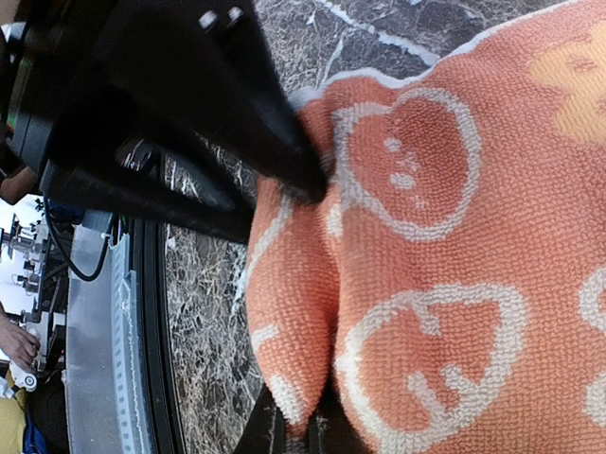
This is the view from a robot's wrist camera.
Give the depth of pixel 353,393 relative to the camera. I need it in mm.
Somewhere near 65 mm.
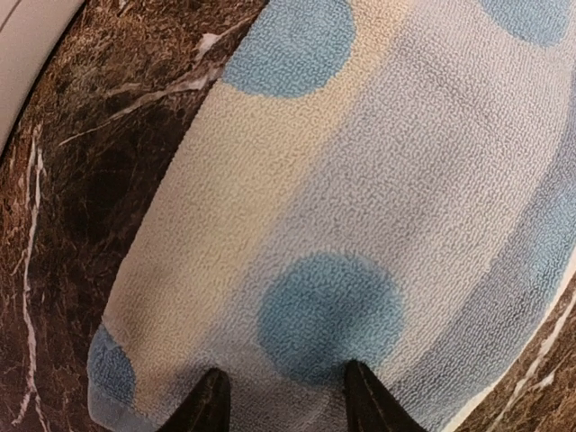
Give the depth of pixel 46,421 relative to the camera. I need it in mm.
Somewhere near 131 mm.
